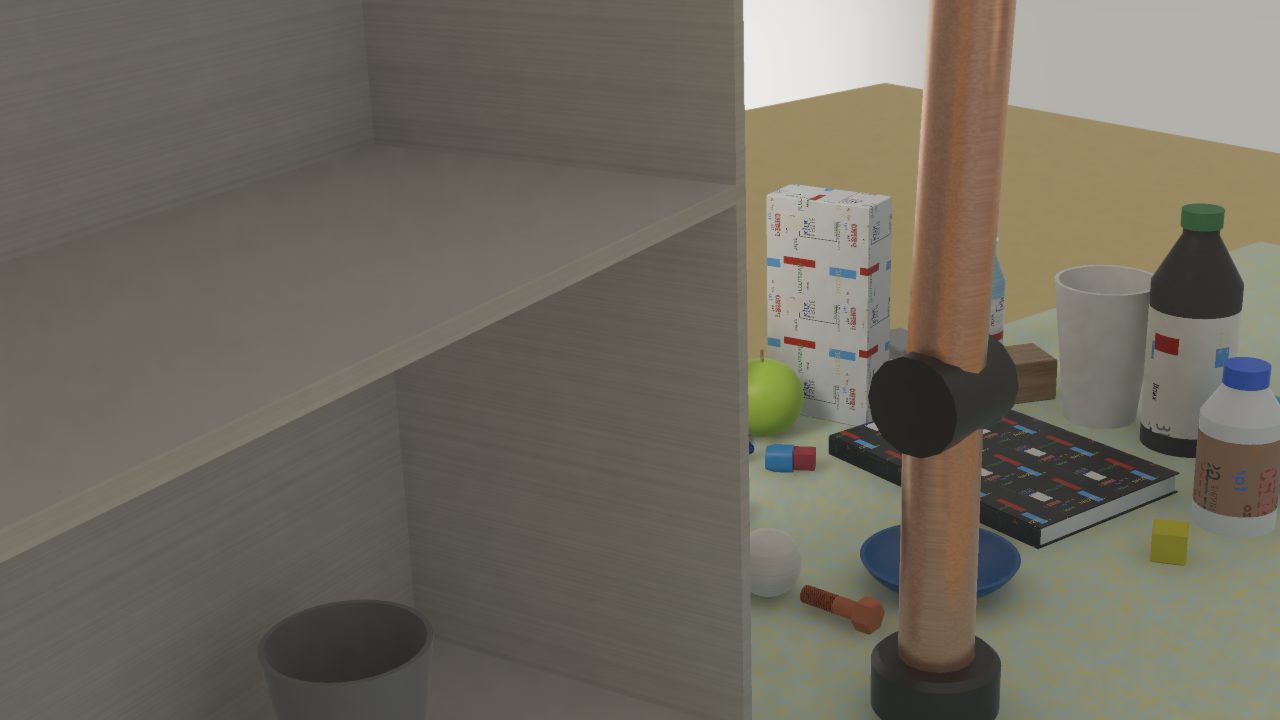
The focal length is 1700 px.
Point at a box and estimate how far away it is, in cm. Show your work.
Position in the image: (829, 294)
Endpoints: (829, 189), (829, 420)
Apparent size = 420 − 189 = 231 px
Real size ≈ 18.5 cm
Depth = focal length × real size / apparent size = 1700 × 18.5 / 231 = 136.1 cm
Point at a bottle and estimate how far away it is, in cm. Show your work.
Position in the image: (1238, 453)
Endpoints: (1232, 536), (1247, 357)
Apparent size = √((1247 − 1232)² + (536 − 357)²) = 180 px
Real size ≈ 12.0 cm
Depth = focal length × real size / apparent size = 1700 × 12.0 / 180 = 113.3 cm
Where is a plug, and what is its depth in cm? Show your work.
Position in the image: (789, 458)
Endpoints: (765, 458), (815, 458)
Apparent size = 815 − 765 = 50 px
Real size ≈ 3.7 cm
Depth = focal length × real size / apparent size = 1700 × 3.7 / 50 = 125.8 cm
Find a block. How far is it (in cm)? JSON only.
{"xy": [1169, 542], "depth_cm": 109.8}
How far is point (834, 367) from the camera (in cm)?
133.7
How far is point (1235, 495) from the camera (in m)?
1.128
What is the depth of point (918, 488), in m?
0.888
